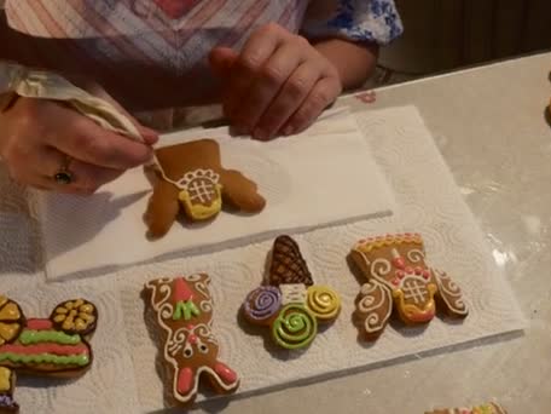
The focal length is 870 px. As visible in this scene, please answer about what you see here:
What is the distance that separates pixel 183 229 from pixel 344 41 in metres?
0.37

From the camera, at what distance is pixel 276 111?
969 millimetres

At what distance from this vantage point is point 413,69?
175 centimetres

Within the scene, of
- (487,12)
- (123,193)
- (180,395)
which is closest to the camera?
(180,395)

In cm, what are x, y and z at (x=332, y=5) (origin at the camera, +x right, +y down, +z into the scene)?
(7, -25, 110)

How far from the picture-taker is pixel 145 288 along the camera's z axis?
83 centimetres

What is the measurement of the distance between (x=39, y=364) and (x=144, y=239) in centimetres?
17

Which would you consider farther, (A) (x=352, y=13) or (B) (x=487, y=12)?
(B) (x=487, y=12)

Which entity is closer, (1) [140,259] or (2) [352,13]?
(1) [140,259]

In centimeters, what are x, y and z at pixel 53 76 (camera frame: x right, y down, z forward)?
(-21, -12, 81)

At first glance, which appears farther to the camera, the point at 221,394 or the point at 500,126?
the point at 500,126

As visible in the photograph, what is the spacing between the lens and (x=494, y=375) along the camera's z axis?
791 millimetres

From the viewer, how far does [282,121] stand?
3.18 feet

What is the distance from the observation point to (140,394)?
77 cm

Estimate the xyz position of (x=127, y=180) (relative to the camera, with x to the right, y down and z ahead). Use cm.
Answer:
(-16, -3, 92)

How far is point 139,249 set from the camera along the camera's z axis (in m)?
0.87

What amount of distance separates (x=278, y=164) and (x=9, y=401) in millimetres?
367

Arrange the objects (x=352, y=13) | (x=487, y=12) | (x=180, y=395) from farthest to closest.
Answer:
(x=487, y=12), (x=352, y=13), (x=180, y=395)

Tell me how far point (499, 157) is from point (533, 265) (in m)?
0.15

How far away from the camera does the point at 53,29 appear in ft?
3.18

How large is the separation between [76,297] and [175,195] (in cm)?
14

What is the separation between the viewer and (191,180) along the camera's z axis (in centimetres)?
89

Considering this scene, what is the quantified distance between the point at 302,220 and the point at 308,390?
185mm
